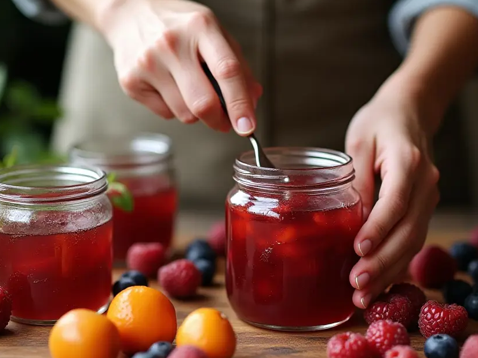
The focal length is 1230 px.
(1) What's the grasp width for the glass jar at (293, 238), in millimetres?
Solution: Approximately 70 mm.
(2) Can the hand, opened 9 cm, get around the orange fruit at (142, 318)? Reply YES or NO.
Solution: YES.
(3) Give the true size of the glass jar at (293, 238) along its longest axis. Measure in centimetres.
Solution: Probably 10.2 cm.
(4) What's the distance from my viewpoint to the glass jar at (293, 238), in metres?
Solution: It's roughly 0.674 m from the lens.
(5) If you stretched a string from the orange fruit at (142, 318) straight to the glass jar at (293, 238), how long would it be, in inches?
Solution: About 3.7 in.
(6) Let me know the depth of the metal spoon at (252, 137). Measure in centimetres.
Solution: Roughly 71.0 cm from the viewpoint.
